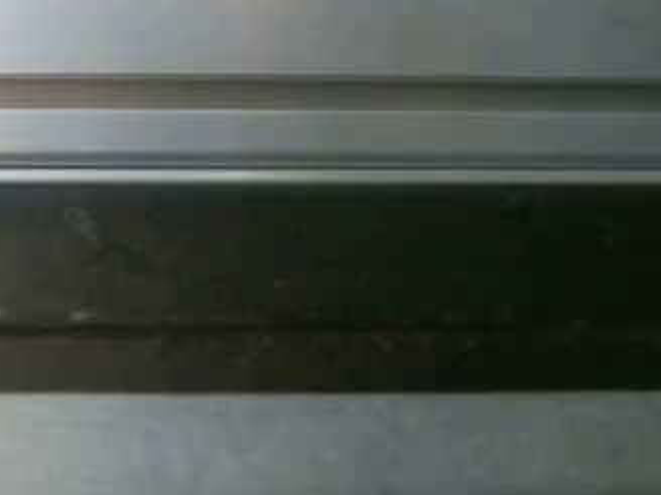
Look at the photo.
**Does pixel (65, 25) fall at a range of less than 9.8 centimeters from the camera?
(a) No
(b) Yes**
a

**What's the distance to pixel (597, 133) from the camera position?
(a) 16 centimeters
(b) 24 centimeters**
b

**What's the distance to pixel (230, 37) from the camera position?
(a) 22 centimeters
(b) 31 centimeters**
a

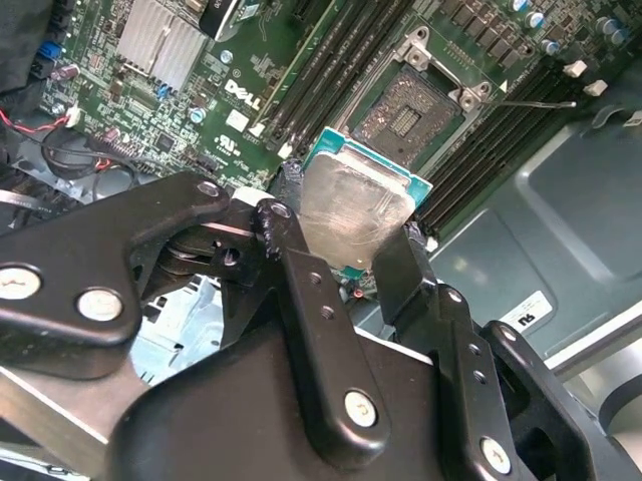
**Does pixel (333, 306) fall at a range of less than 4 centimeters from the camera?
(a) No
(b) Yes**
a

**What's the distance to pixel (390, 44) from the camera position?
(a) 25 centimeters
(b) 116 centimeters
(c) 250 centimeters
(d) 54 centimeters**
a

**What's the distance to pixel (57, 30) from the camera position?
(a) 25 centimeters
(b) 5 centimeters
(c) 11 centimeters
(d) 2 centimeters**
a

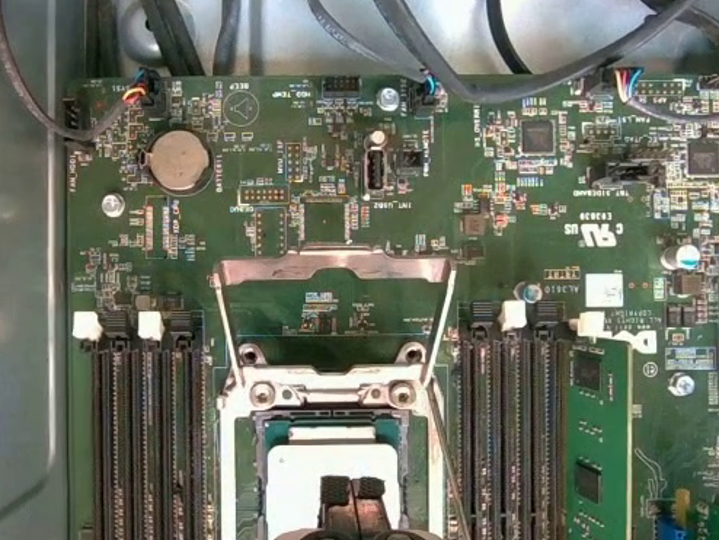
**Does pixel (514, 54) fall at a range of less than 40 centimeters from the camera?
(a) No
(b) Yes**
b

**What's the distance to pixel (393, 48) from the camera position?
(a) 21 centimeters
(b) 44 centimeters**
a

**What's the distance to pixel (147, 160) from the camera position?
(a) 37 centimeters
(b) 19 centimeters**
b

